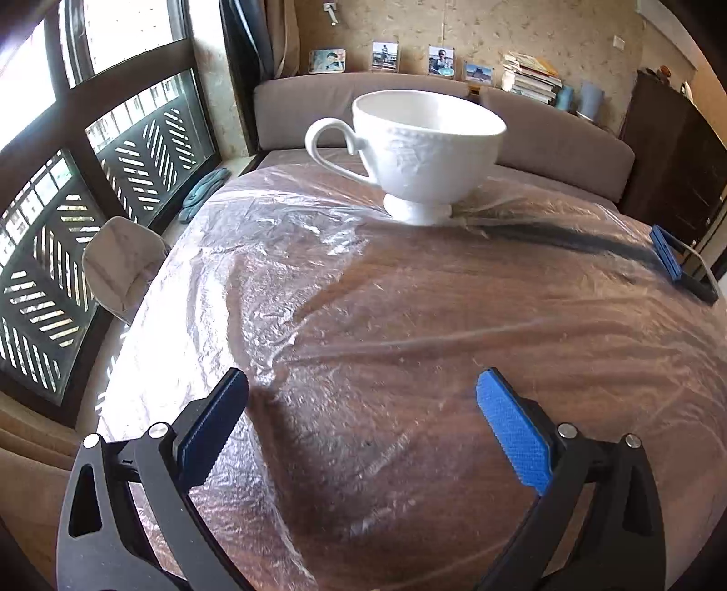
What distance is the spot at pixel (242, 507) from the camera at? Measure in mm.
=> 81 mm.
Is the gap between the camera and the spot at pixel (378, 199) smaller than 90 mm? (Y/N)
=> N.
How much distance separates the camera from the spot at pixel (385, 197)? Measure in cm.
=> 18 cm.
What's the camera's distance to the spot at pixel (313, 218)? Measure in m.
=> 0.17 m.
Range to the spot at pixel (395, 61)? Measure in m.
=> 0.94 m.
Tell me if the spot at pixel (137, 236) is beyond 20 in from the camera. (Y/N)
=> Y.
